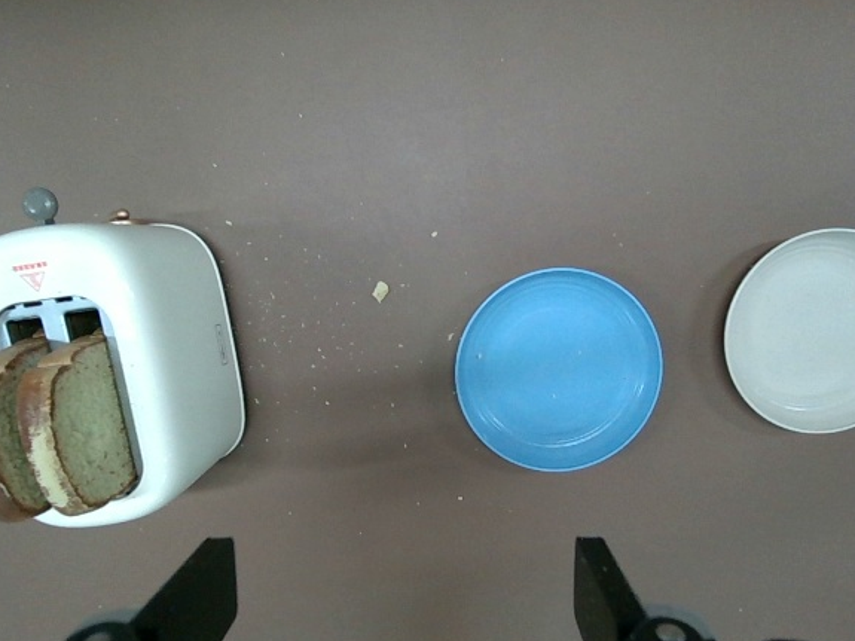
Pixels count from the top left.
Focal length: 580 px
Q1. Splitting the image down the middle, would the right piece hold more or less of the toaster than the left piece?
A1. Less.

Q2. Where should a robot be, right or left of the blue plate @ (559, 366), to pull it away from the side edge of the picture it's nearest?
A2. Left.

